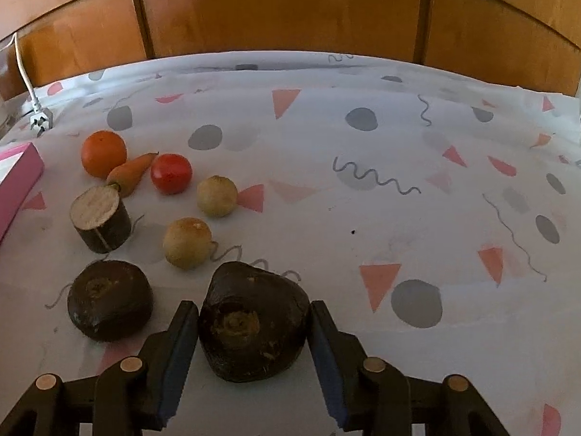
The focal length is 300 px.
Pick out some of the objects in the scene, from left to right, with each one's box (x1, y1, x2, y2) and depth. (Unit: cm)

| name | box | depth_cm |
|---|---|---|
| cut eggplant piece | [70, 185, 132, 253] | 15.6 |
| orange carrot | [107, 152, 158, 198] | 19.7 |
| red tomato | [150, 153, 192, 195] | 18.9 |
| small beige potato | [162, 217, 212, 270] | 14.8 |
| small beige potato | [197, 175, 238, 218] | 17.1 |

